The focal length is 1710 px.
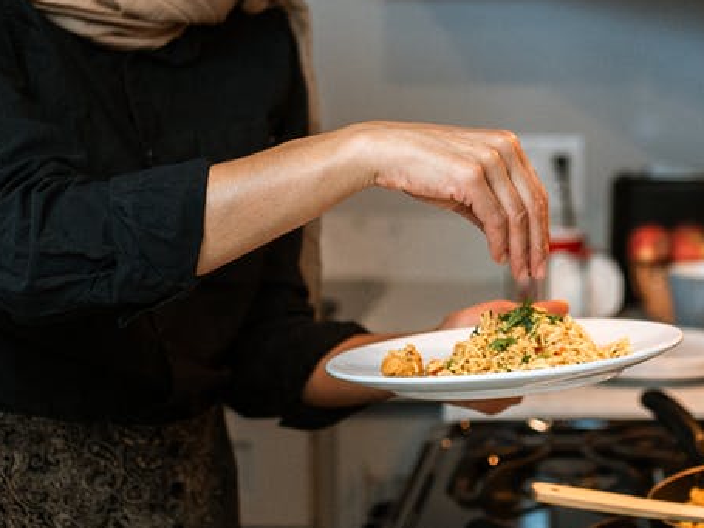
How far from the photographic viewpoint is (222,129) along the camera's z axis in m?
1.64

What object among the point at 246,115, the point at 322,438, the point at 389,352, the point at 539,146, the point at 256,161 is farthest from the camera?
the point at 539,146

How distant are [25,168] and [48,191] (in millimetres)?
38

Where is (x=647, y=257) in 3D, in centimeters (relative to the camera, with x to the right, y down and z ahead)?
(46, -1, 266)

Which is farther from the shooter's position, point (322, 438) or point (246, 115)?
point (322, 438)

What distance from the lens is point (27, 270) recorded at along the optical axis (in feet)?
3.91

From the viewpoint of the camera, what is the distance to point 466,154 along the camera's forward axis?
3.74 feet

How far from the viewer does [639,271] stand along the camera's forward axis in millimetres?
2666

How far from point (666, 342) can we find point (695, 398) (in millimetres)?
840

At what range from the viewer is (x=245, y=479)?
7.76 ft

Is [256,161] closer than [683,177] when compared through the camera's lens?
Yes

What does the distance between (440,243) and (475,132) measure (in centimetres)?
176

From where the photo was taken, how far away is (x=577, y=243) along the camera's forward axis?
259 centimetres

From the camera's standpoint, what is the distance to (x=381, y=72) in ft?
9.53

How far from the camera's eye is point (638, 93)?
2.87 metres

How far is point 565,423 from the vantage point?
1.92 meters

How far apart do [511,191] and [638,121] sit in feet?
5.86

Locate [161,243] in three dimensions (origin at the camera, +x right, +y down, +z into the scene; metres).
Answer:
(-0.13, -0.01, 1.16)

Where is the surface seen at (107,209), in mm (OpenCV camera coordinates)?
(-168, -37, 1181)

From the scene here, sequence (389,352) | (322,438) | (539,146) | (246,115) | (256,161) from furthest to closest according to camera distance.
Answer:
(539,146)
(322,438)
(246,115)
(389,352)
(256,161)

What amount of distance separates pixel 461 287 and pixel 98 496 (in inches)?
54.8

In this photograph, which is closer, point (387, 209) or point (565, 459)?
point (565, 459)

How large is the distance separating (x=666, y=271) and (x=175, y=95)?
1.20 metres
